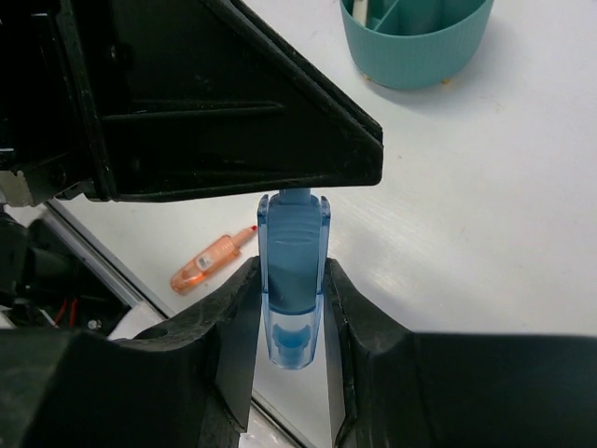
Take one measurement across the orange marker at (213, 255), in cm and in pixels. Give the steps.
True size: about 2.8 cm
Endpoints: (207, 247), (222, 267)
Size in the image = sqrt((222 - 207)^2 + (267 - 247)^2) = 25 px
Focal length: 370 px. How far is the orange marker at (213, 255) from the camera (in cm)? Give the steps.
Distance = focal length * true size / size in the image = 370 * 2.8 / 25 = 41.4 cm
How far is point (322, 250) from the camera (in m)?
0.14
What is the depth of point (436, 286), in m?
0.34
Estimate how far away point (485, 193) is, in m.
0.36
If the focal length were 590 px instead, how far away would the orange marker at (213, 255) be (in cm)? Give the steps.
Distance = focal length * true size / size in the image = 590 * 2.8 / 25 = 66.1 cm
